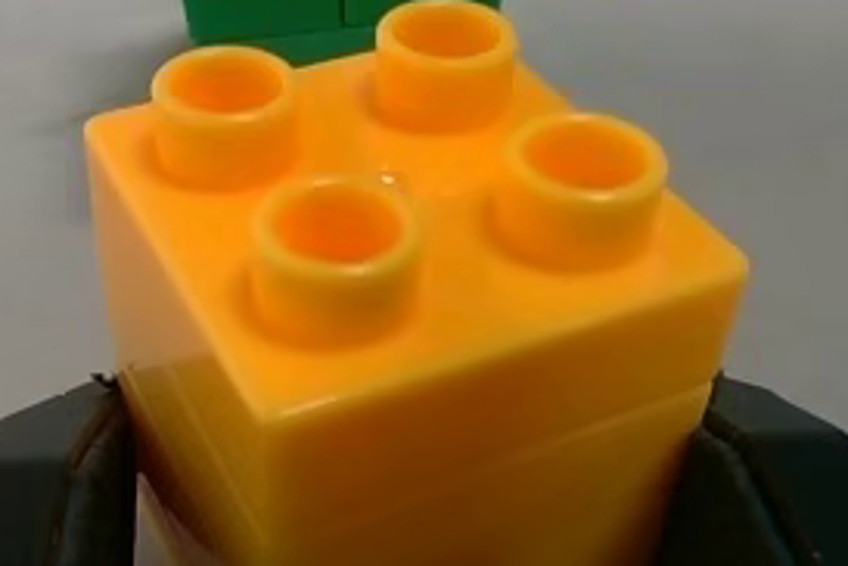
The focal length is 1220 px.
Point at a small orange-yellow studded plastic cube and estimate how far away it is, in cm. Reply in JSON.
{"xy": [420, 300], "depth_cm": 7.4}
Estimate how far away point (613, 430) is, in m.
0.078
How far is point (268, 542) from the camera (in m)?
0.075
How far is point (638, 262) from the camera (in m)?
0.075
